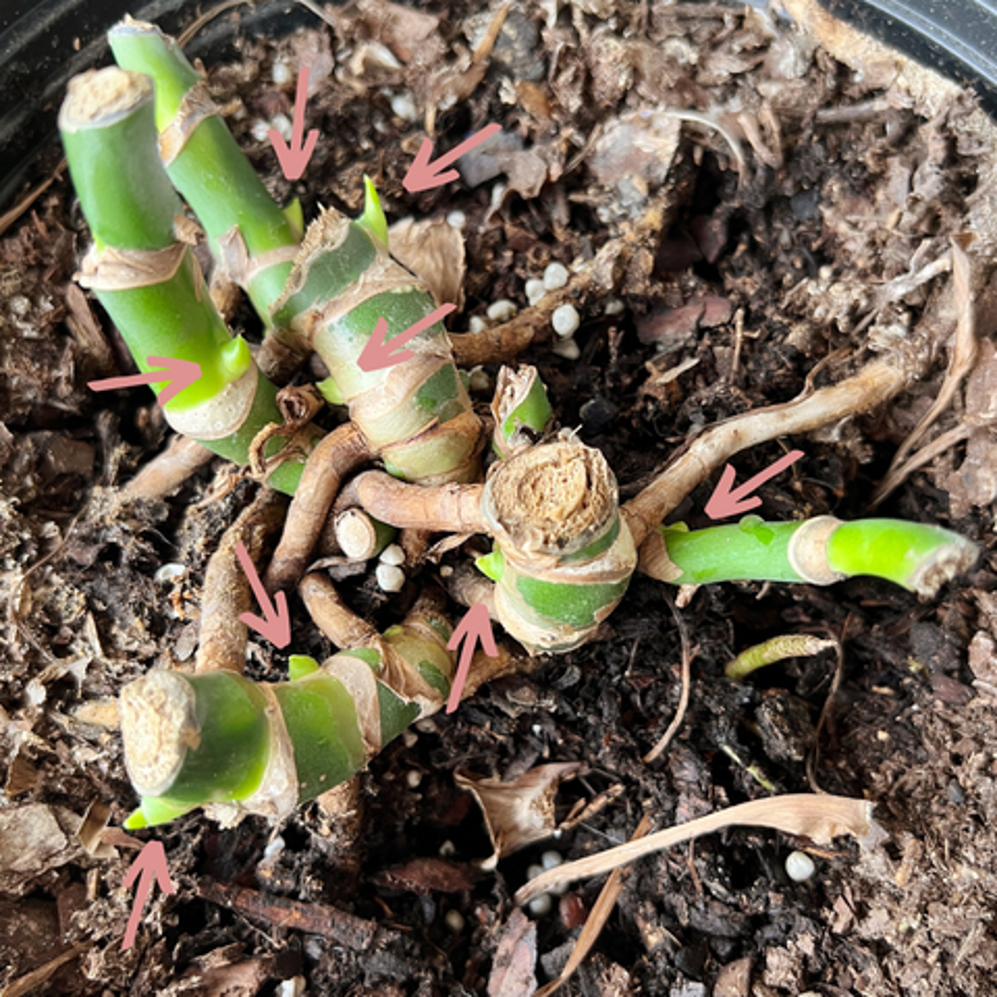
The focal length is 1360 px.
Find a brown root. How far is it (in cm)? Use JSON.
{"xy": [759, 433], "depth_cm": 30.6}
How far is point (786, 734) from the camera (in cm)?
31.4
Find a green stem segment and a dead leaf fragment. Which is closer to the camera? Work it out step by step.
Green stem segment: at (156, 268), depth ≈ 25.5 cm
Dead leaf fragment: at (740, 815), depth ≈ 30.8 cm
Compare the depths: 25.5 < 30.8
Closer to the camera: green stem segment
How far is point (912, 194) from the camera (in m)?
0.333
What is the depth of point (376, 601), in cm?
31.3
